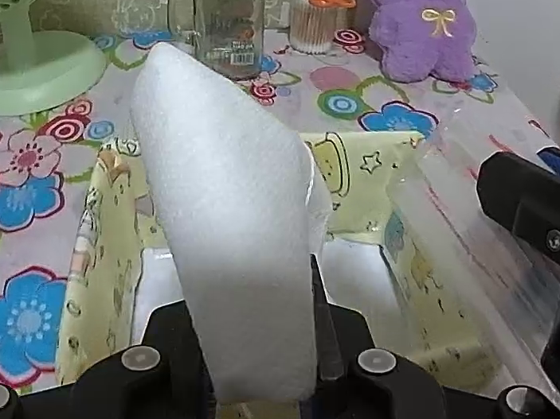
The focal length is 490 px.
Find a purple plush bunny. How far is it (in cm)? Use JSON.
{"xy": [422, 1], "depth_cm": 51.1}
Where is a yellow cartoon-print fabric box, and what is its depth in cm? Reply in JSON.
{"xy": [374, 172], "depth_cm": 29.8}
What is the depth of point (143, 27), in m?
0.625
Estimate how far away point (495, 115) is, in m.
0.492
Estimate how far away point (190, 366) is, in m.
0.080
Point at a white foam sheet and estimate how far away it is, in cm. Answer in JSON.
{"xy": [226, 212], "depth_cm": 8.0}
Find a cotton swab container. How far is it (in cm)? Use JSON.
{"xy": [315, 25], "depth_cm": 56.3}
